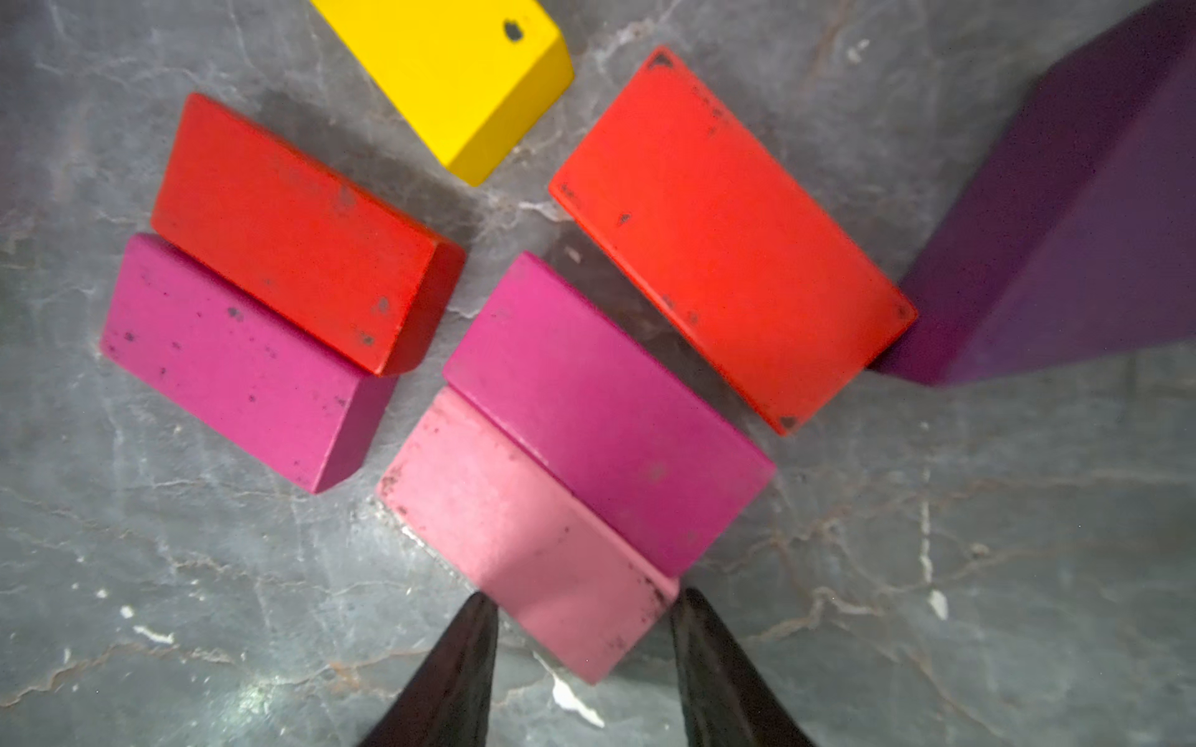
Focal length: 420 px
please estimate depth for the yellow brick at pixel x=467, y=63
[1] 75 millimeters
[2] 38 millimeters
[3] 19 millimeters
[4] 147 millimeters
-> [1]
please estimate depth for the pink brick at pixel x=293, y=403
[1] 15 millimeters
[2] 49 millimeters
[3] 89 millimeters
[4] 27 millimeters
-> [3]
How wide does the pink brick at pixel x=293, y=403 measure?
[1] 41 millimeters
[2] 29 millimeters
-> [2]
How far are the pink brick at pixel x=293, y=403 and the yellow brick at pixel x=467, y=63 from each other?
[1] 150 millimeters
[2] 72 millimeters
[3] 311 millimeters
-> [2]
